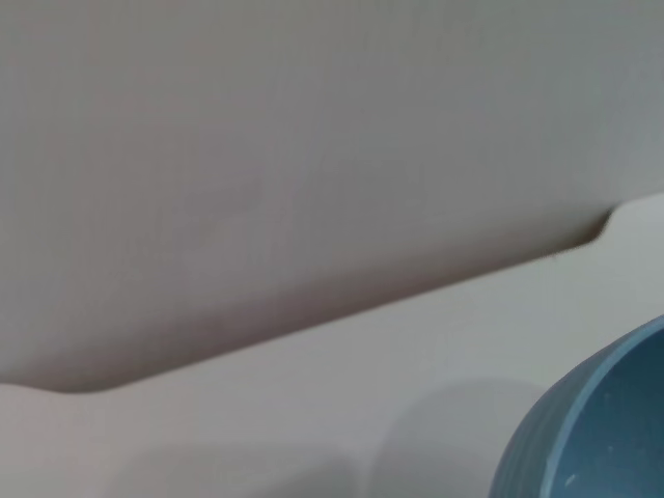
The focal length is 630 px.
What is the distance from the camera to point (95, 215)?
0.25 metres

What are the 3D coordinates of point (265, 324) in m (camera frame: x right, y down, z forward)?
(-0.033, 0.040, 0.346)

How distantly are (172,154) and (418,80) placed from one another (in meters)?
0.11

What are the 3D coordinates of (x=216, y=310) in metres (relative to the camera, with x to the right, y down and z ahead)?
(-0.055, 0.030, 0.321)

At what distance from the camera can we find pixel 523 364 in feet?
1.08

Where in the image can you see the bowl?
(591,437)

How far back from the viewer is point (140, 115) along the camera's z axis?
225 millimetres

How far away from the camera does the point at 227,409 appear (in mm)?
292

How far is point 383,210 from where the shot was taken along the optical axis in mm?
321

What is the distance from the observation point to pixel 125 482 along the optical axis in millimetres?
264

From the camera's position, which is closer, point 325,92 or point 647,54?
point 325,92

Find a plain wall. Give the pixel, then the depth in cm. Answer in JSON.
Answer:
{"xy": [310, 136], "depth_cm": 26.5}

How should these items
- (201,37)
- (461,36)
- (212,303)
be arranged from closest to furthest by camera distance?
(201,37) < (461,36) < (212,303)

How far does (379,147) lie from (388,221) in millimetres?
54

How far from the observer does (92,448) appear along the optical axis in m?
0.27

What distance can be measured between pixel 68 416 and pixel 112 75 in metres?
0.15

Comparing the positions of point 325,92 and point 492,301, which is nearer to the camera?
point 325,92

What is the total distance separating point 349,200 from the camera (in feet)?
1.00

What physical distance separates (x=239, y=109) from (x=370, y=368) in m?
0.15
